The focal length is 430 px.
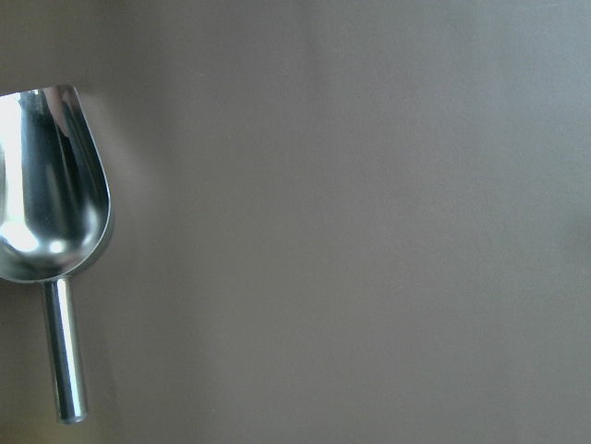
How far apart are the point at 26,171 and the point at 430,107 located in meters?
0.308

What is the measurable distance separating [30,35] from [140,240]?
0.578 ft

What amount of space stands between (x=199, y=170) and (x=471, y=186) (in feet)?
0.705

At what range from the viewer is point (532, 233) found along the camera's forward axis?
0.342m

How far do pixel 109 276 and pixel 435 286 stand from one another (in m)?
0.256

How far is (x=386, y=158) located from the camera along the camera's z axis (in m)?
0.336

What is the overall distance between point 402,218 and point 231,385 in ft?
0.619

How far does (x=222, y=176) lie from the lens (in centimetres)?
33.2

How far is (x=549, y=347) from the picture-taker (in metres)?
0.346

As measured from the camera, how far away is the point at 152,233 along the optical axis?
33.2 centimetres

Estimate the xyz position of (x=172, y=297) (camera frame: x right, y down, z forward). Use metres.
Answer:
(-0.097, 0.060, 0.334)

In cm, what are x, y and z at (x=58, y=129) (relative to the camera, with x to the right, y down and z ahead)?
(-17.6, -6.7, 31.6)

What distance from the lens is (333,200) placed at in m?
0.336

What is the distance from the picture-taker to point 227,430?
1.112ft

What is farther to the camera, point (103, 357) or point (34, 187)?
point (103, 357)

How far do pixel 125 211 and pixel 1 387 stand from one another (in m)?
0.169

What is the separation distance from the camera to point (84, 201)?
31.1 centimetres

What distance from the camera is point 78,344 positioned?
289 mm

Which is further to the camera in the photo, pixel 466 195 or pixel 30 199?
pixel 466 195

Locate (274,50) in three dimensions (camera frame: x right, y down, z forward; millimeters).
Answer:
(-17, -132, 330)

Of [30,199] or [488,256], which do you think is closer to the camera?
[30,199]
